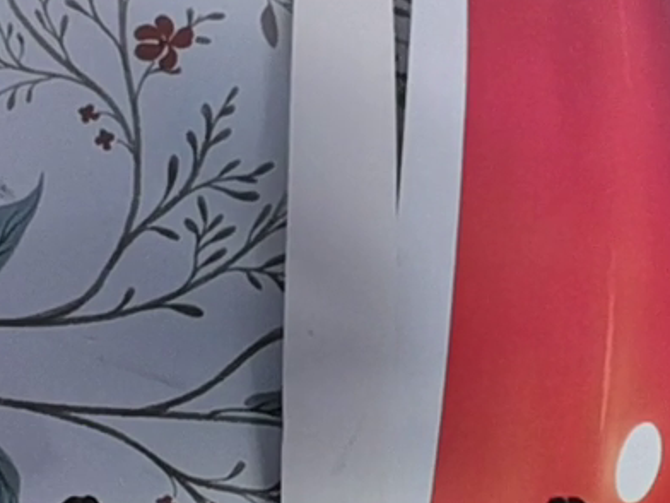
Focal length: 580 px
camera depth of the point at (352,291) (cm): 13.0
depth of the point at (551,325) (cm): 14.7
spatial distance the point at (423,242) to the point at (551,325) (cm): 4.5
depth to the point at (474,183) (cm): 14.1
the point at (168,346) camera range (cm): 11.6
